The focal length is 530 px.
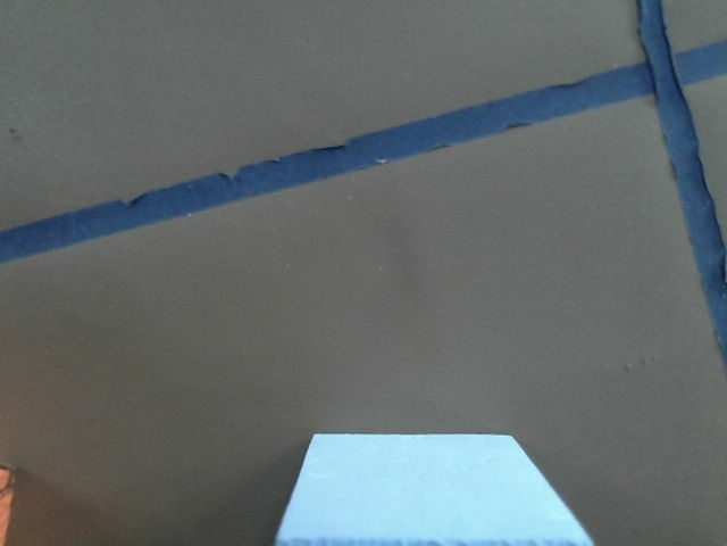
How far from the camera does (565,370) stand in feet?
0.515

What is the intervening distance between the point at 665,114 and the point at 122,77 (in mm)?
163

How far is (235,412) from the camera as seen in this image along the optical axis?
0.159 meters

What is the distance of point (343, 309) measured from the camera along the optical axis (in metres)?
0.158

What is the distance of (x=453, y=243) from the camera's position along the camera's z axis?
0.517 feet

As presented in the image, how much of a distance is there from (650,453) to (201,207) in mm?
153

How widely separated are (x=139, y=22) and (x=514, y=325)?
14.5 cm

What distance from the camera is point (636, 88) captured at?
157 millimetres

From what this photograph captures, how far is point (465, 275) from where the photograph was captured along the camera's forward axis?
0.158 metres

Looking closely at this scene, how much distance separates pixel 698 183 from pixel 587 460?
0.088m

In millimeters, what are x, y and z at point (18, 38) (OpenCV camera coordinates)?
(-105, -72, 160)

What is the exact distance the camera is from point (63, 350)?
16.0 centimetres

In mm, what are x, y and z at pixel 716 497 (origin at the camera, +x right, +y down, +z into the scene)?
(105, 66, 156)

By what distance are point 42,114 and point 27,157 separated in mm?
14

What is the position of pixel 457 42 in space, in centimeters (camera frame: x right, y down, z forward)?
(2.8, -6.9, 15.7)

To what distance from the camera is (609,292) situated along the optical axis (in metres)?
0.157

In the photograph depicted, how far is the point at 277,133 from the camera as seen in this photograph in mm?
158

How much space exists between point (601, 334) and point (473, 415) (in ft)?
0.147
